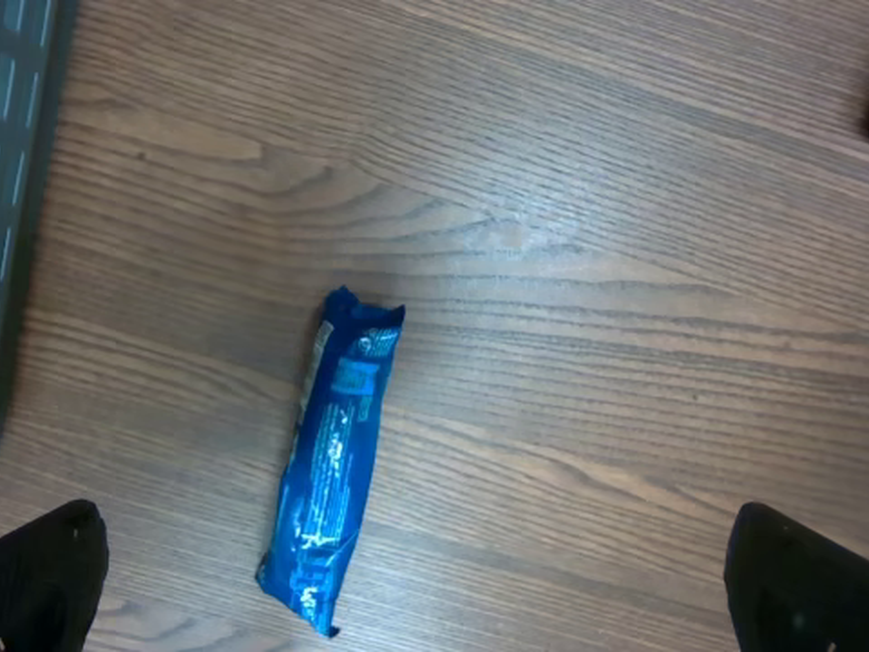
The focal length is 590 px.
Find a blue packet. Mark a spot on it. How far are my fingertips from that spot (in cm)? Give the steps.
Where the fingertips would meet: pixel (401, 535), depth: about 9.5 cm
Blue packet: pixel (326, 479), depth: about 30.8 cm
Forward = object depth - fingertip depth = 30.8 - 9.5 = 21.3 cm
Right of the fingertips: about -4.1 cm
Down from the fingertips: about 4.6 cm
Total distance = sqrt(forward^2 + right^2 + down^2) = sqrt(21.3^2 + (-4.1)^2 + 4.6^2) = 22.2 cm
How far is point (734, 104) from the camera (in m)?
0.33
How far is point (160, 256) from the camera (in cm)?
32.6
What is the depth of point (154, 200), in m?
0.32
